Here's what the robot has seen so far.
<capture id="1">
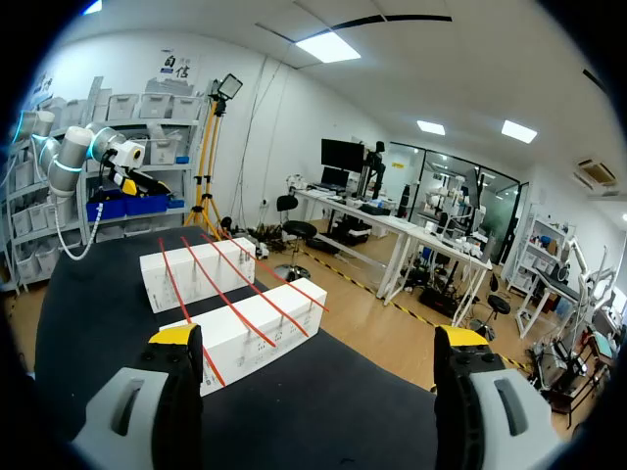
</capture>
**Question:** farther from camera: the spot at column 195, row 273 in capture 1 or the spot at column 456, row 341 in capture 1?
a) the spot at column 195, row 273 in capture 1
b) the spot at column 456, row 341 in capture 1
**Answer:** a)

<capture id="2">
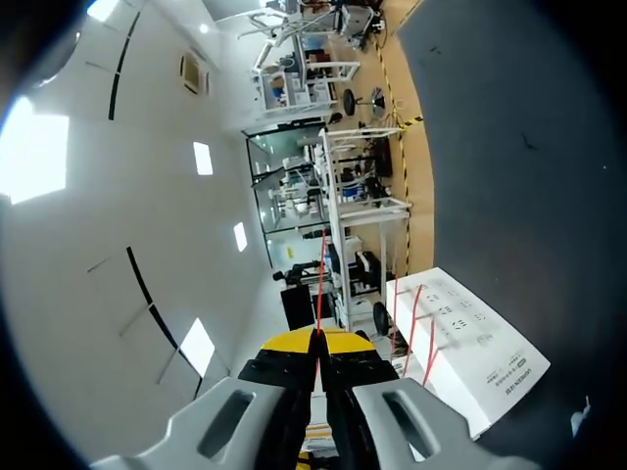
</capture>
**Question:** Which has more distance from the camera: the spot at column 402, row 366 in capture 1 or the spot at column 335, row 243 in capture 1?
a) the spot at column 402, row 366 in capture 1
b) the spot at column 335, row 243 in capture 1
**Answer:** b)

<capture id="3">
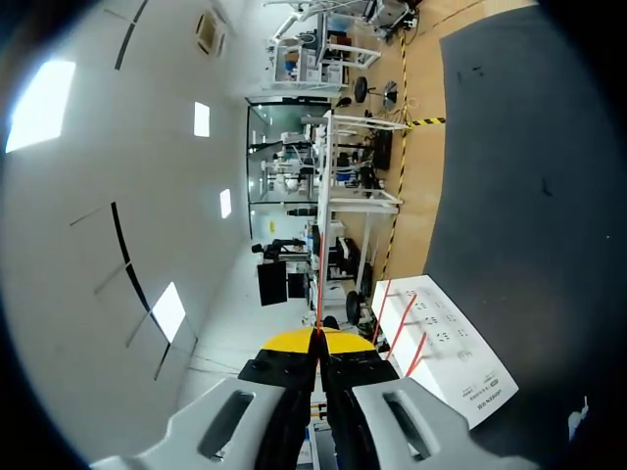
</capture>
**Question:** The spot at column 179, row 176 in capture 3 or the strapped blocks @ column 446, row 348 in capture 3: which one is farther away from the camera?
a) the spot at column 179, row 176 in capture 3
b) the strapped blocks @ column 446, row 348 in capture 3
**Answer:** a)

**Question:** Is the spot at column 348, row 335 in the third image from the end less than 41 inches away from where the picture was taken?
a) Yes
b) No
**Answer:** b)

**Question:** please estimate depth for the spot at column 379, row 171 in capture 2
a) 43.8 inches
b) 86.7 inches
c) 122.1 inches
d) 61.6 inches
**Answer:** b)

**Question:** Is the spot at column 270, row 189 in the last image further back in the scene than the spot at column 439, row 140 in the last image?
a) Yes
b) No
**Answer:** a)

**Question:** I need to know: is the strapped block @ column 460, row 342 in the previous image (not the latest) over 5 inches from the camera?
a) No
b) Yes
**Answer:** b)

